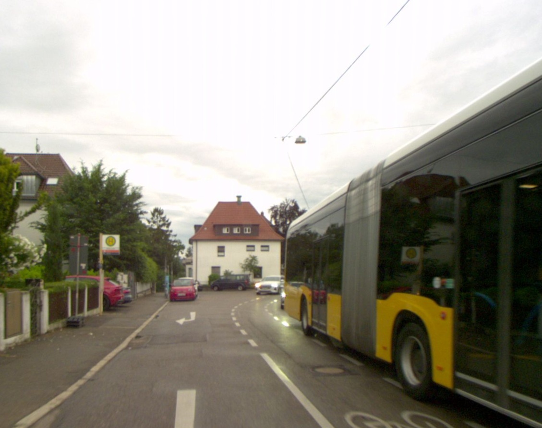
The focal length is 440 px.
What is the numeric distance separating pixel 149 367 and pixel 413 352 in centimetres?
484

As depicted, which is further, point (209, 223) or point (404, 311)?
point (209, 223)

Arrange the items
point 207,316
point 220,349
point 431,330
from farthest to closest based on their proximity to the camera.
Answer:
point 207,316
point 220,349
point 431,330

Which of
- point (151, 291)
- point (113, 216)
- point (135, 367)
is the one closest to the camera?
point (135, 367)

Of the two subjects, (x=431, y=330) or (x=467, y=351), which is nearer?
(x=467, y=351)

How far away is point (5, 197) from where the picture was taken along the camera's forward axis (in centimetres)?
904

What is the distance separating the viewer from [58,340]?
419 inches

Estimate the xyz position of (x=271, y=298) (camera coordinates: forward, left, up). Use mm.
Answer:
(31480, 138, -6065)

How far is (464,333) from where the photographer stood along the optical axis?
4.86m

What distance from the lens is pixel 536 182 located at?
12.5ft

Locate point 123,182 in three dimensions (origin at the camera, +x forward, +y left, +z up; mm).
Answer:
(30630, 10686, 2352)

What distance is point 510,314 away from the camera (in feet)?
16.0

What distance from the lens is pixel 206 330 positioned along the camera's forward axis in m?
13.3

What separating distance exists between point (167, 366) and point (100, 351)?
257cm

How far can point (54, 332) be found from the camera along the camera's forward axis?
38.0ft

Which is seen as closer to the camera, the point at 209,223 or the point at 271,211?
the point at 209,223

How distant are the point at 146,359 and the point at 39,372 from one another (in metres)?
2.30

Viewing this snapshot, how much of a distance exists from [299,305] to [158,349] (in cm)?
408

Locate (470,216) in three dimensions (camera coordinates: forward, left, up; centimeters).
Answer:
(611, -244, -7)

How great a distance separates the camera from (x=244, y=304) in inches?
980

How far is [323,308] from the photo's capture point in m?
9.26

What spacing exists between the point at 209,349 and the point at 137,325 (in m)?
5.75

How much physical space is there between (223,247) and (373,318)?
176 feet
